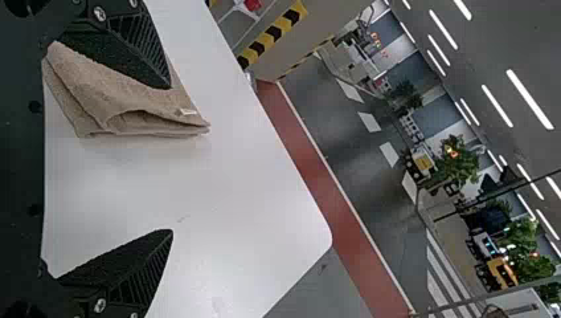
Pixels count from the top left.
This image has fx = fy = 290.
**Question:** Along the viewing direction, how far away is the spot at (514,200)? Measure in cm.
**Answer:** 1079.8cm

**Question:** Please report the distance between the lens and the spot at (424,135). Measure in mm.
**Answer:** 11106mm

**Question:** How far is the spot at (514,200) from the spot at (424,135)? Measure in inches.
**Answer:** 162.9in

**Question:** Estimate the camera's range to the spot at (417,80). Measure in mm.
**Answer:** 10622mm

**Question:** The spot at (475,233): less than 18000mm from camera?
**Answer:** yes

